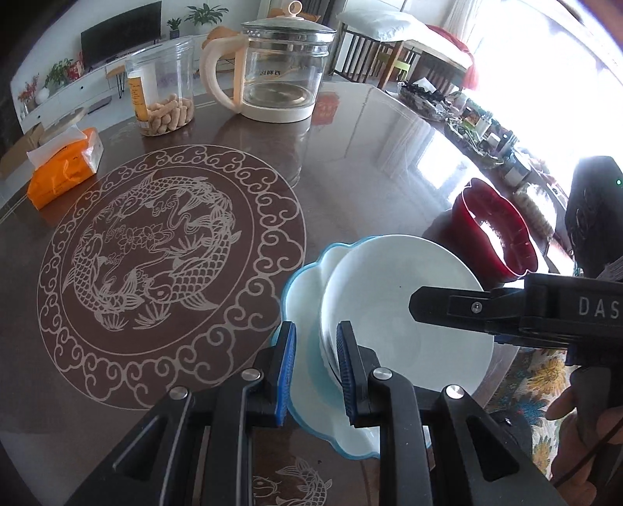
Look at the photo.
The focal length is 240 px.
Operator: Is the surface at (x=307, y=307) more in the foreground than the surface at (x=489, y=241)?
Robot: Yep
Operator: Calculate the distance from the surface at (x=177, y=430) to the surface at (x=489, y=241). [cm] Digits only.
Robot: 33
Operator: Could you estimate how far the surface at (x=278, y=222) is from the camera, in cm? Digits only.
Robot: 25
Operator: Where along the depth axis is the surface at (x=177, y=430), counting from the camera, in cm? Digits only.
Robot: 5
Operator: Camera-to-surface at (x=243, y=123) range, in cm? Digits only.
Robot: 34
Operator: i need the depth for the surface at (x=299, y=215)
[cm] Digits only.
Robot: 27
Operator: Give the depth of the surface at (x=222, y=285) relative to the camera. [cm] Digits only.
Robot: 21
Operator: How far is it from the surface at (x=222, y=285) over to the surface at (x=278, y=222), in cm? Digits only.
Robot: 9
